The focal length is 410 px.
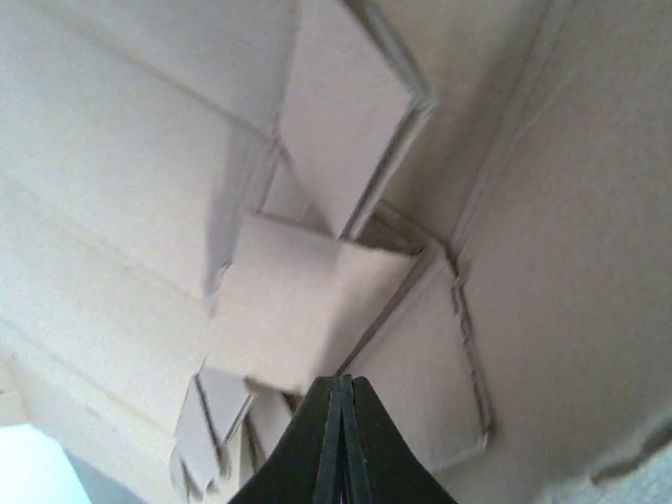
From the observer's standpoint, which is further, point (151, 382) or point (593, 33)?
point (151, 382)

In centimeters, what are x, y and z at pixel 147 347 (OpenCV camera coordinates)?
(-9.6, 4.9, 21.0)

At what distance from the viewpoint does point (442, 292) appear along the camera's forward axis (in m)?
0.111

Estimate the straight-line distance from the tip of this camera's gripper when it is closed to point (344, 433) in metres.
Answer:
0.025

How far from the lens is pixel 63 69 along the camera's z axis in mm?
133

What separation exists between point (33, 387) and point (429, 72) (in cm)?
41.6

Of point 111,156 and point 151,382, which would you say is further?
point 151,382

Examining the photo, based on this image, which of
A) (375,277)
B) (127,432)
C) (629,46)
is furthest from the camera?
(127,432)

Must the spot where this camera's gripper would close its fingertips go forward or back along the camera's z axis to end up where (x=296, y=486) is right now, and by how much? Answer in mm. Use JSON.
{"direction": "back", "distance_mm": 42}

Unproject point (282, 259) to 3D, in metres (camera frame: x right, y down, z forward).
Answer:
(-0.015, 0.002, 0.120)

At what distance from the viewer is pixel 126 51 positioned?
11.9cm

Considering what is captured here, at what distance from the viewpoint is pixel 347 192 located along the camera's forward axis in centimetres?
9.2

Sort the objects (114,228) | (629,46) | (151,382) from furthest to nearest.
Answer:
(151,382)
(114,228)
(629,46)

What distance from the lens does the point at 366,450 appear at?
6.2cm

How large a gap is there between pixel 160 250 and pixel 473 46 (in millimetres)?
136

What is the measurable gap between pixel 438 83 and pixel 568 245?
0.149 ft

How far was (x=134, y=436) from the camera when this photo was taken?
285 millimetres

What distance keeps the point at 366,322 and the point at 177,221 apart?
0.263ft

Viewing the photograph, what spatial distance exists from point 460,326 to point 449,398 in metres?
0.019

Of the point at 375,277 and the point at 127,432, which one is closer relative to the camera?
the point at 375,277

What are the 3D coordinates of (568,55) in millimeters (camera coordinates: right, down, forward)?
(46, -39, 79)

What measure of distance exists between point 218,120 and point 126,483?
40.6cm

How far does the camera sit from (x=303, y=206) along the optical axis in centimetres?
12.3

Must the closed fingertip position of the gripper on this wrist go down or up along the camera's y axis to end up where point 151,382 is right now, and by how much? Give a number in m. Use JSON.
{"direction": "down", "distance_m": 0.039}

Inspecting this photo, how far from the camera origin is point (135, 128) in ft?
0.443

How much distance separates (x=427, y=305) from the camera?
0.377 feet

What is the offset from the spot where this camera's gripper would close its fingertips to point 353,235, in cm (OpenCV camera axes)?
(0.3, -3.8, 0.5)
